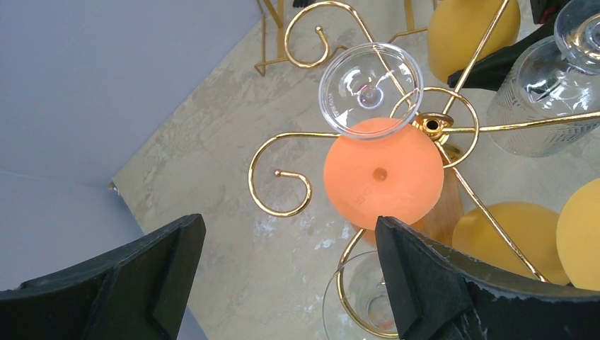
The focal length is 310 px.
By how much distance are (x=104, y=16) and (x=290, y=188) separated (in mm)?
408

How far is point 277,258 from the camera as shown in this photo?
1.801 feet

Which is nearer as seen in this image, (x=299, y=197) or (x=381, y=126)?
(x=381, y=126)

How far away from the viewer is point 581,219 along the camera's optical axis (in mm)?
154

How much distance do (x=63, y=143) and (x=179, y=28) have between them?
0.308m

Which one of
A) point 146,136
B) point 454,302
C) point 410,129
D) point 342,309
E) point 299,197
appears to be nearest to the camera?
point 454,302

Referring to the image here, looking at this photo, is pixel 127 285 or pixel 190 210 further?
pixel 190 210

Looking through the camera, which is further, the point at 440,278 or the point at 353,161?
the point at 353,161

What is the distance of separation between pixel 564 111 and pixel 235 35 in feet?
2.010

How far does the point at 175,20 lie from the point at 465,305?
24.73 inches

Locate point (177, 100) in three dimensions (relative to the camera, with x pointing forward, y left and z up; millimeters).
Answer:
(674, 279, 156)

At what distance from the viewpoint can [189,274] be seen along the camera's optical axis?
12.9 cm

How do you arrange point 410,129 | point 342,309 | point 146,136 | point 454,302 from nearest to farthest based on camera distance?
point 454,302, point 410,129, point 342,309, point 146,136

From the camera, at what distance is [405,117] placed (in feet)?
0.653

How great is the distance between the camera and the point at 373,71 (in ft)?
0.692

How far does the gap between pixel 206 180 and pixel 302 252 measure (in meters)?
0.247

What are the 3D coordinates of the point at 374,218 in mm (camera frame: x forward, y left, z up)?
(192, -45, -30)

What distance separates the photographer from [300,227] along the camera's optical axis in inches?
21.50

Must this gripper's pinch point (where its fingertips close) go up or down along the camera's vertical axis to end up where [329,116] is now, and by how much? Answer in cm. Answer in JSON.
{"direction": "up", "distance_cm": 6.2}

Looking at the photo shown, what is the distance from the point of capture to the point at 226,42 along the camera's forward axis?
650mm

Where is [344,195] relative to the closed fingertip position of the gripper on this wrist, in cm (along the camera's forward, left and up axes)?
(5.4, -3.5, 0.8)

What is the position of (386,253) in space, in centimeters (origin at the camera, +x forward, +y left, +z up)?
(13.0, -3.5, -3.5)

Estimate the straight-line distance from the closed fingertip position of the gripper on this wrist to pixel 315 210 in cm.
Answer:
39.9

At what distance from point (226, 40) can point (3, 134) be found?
1.381 ft

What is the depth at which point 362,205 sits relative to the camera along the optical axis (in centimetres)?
19.7

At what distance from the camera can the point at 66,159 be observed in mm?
600

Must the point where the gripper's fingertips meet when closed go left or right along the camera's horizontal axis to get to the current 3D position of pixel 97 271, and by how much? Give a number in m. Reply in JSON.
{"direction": "left", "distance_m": 0.046}
